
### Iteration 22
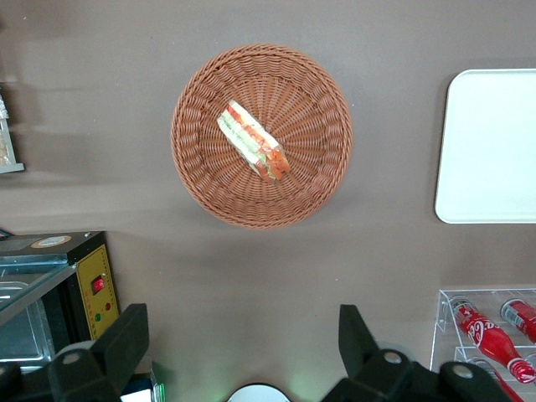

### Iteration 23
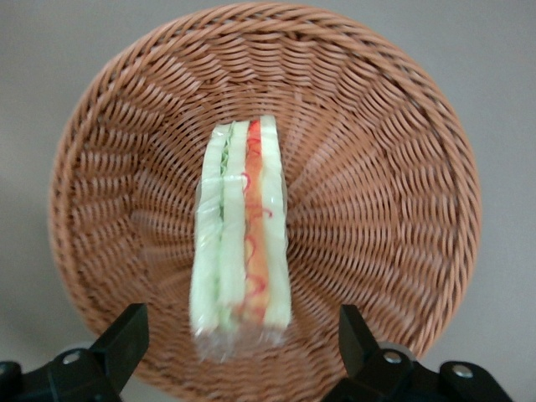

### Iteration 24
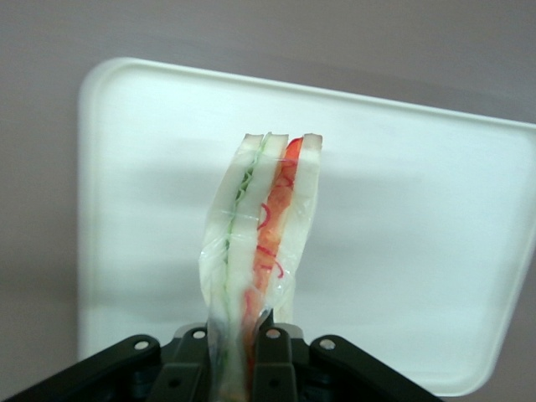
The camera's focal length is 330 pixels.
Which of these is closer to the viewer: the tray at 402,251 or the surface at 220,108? the surface at 220,108
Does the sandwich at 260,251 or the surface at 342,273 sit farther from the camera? the surface at 342,273
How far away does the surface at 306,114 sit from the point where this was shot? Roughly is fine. 0.25 m
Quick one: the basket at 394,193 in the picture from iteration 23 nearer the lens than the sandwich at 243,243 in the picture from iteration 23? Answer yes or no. no
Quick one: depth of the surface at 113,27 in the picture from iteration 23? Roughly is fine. 0.25 m
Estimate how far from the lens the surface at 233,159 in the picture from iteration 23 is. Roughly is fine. 0.20 m
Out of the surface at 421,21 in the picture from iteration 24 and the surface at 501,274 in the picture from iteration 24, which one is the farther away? the surface at 501,274 in the picture from iteration 24
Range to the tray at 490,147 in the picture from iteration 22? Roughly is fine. 0.57 m
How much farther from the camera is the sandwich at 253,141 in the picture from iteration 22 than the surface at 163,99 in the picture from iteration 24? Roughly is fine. 0.23 m
